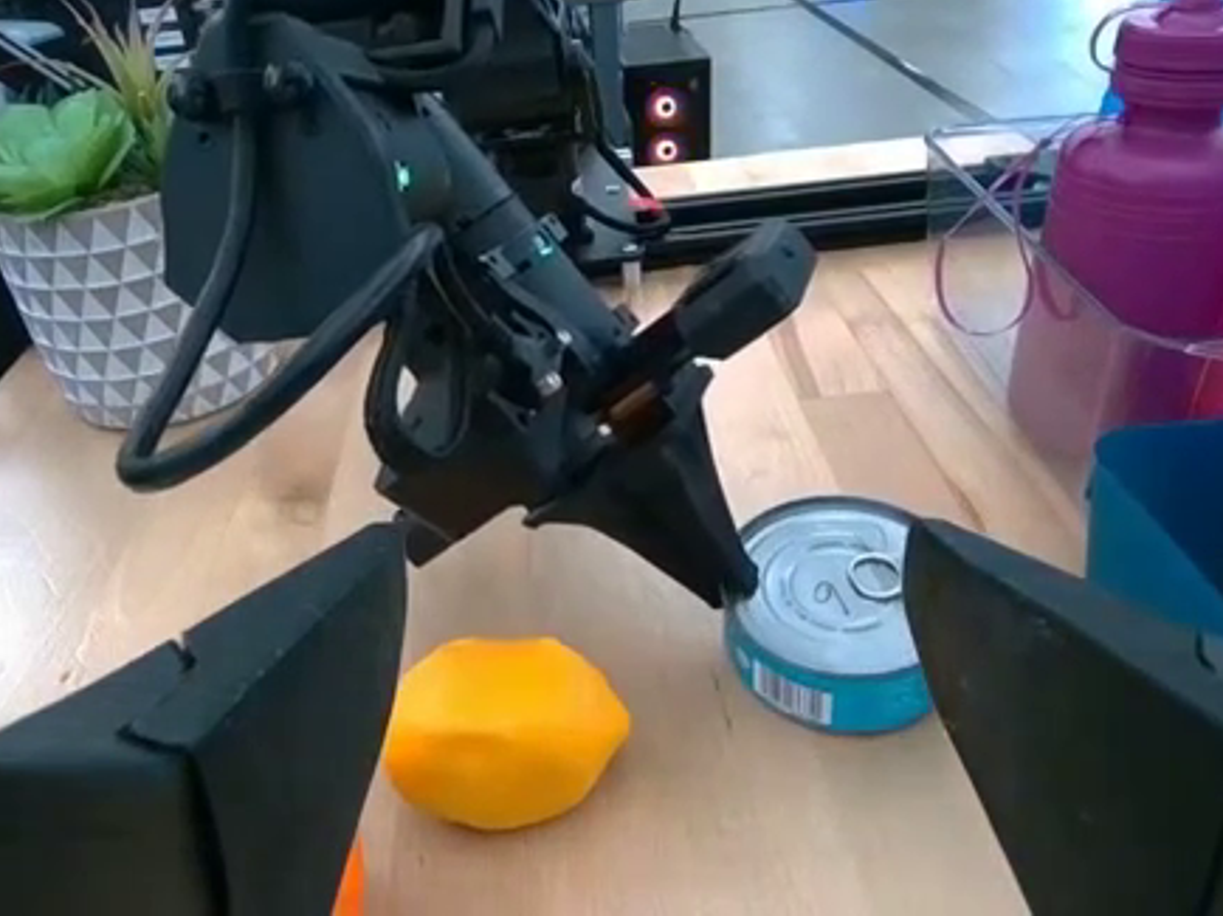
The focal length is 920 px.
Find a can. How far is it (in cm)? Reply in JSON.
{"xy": [824, 658], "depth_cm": 30.1}
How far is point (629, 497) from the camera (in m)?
0.298
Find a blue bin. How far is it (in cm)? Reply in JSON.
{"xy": [1193, 480], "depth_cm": 33.2}
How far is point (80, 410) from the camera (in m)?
0.501
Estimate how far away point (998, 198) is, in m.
0.436
